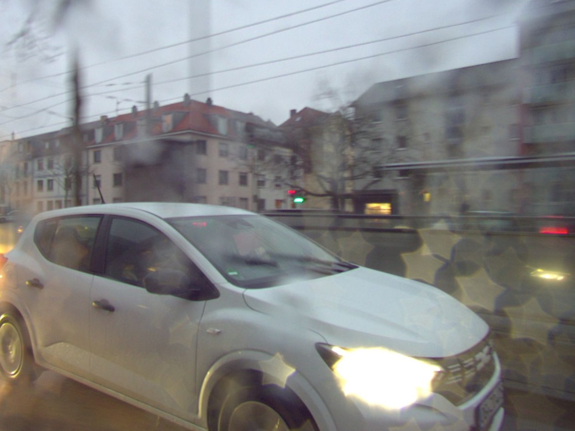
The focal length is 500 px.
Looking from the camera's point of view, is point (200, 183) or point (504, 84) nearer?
point (200, 183)

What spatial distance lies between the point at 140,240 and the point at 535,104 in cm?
3891

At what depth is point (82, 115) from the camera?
954 cm

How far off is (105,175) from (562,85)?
47.0m

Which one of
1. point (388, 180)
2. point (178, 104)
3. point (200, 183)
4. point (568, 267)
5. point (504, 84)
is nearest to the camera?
point (568, 267)

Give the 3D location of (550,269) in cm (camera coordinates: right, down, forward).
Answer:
(211, 43, 455)

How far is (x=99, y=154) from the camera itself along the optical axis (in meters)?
63.5

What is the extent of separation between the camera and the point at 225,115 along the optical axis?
62018mm

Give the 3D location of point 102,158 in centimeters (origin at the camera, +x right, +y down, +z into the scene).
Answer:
(-2327, -701, 6014)

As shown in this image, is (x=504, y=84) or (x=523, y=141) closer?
(x=523, y=141)

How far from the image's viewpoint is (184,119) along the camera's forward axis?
5464 centimetres

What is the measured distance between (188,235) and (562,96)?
3790 cm

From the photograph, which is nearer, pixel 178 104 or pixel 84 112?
pixel 84 112

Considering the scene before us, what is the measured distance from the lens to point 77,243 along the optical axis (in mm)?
3957

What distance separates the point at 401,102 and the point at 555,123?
13.2m

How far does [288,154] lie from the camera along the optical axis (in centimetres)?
3260

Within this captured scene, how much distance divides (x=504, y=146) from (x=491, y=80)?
541cm

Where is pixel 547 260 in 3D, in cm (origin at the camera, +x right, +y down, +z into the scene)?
(212, 35, 462)

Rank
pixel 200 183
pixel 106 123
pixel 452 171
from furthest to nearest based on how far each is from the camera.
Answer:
pixel 106 123 > pixel 452 171 > pixel 200 183

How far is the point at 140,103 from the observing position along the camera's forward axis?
25.2 metres

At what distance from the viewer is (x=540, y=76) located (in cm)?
3824

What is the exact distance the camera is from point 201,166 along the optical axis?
22.9ft

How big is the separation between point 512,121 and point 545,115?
5.23 metres
